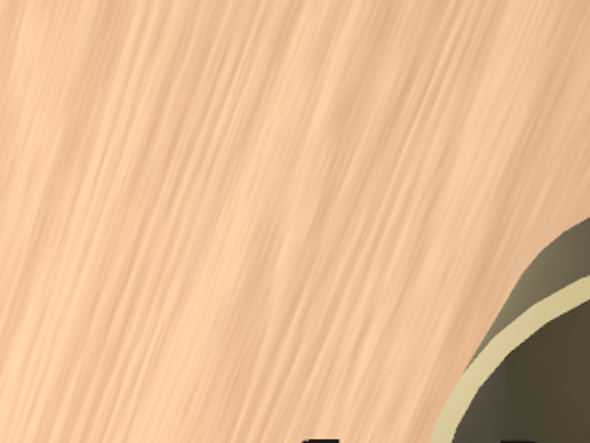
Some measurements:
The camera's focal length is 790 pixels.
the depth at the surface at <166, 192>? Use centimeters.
23.2cm.

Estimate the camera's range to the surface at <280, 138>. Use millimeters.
218mm.

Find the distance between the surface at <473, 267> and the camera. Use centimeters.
20.1cm.

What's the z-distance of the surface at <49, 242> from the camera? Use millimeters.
249mm.

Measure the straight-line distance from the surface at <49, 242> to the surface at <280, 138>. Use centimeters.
8.2cm.

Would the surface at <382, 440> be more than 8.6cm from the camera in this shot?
Yep.

